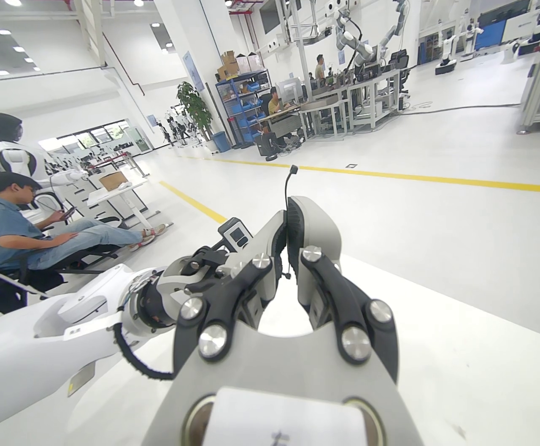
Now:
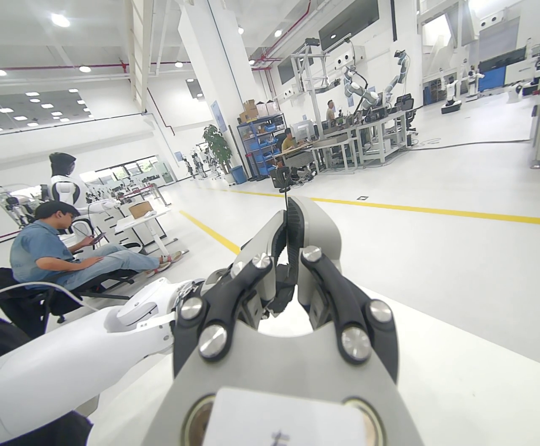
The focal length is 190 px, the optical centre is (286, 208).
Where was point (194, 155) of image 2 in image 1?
[169, 119]
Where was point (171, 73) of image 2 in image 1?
[131, 14]
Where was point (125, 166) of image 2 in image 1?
[91, 132]
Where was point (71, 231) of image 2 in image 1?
[35, 206]
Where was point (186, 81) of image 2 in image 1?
[150, 26]
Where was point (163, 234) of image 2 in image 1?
[144, 206]
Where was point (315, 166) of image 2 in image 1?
[303, 132]
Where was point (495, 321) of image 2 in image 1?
[469, 280]
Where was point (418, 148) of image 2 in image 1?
[409, 112]
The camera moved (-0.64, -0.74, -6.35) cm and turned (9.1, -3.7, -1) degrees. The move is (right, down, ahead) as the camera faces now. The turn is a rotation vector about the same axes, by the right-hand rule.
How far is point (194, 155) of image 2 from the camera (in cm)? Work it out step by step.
In image 1: (169, 119)
Lens distortion: small
With the camera's turn undone = (169, 119) rotated by (-9.1, 3.7, 1) degrees = (193, 154)
Shift in x = 193 - 194 = -1 px, too small to triangulate
Depth by eye ≈ 724.0 cm
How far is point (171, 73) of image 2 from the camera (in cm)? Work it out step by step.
In image 1: (131, 14)
Lens distortion: small
With the camera's turn undone = (131, 14) rotated by (-9.1, 3.7, 1) degrees = (171, 72)
Shift in y = 72 - 73 = -1 px, too small to triangulate
Depth by eye ≈ 654.0 cm
